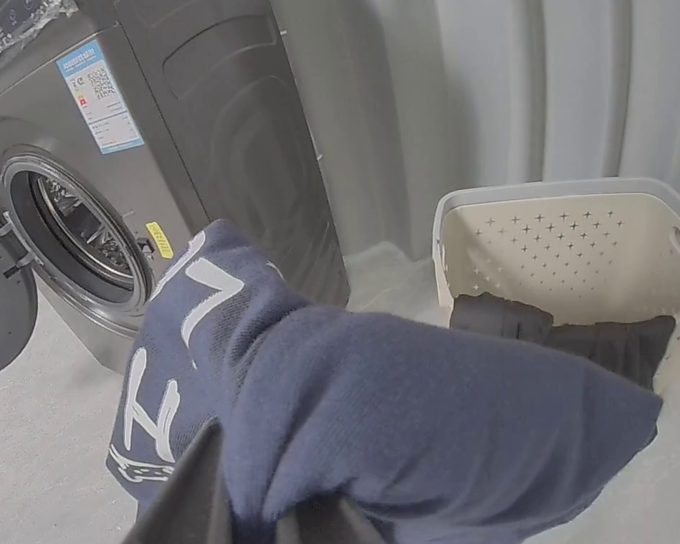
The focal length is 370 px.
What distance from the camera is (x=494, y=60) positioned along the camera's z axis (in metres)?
0.650

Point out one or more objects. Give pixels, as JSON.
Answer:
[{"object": "navy garment", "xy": [401, 419]}]

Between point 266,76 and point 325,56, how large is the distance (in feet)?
0.935

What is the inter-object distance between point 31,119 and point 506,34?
2.546 feet

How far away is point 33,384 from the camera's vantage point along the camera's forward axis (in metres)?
0.869

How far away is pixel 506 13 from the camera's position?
56.5 centimetres

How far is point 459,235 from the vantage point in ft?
2.021

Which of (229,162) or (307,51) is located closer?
(229,162)

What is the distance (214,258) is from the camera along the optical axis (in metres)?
0.106

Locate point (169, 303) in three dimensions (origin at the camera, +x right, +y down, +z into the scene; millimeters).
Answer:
(-48, 10, 99)

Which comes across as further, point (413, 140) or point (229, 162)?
point (413, 140)

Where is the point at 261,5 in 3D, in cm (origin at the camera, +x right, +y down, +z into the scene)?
(-10.5, -42.1, 49.0)

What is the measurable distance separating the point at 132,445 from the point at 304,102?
0.776 m

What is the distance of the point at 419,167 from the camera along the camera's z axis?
82.6cm

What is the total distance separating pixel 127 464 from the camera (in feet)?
0.354

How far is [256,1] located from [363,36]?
266 mm

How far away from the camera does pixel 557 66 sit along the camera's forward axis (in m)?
0.663

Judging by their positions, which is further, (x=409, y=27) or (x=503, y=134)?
(x=503, y=134)
